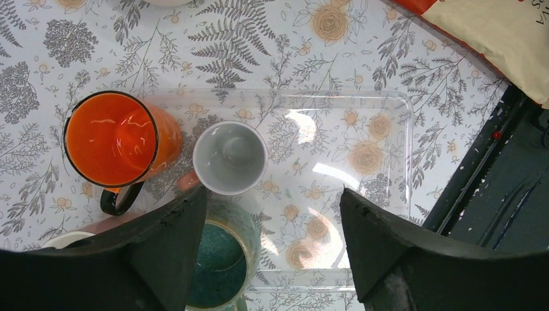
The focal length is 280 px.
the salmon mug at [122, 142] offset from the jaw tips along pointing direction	14.6 cm
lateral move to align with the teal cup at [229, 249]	left by 5.5 cm
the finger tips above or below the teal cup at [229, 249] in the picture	above
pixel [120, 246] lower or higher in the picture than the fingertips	lower
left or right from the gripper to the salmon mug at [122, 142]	left
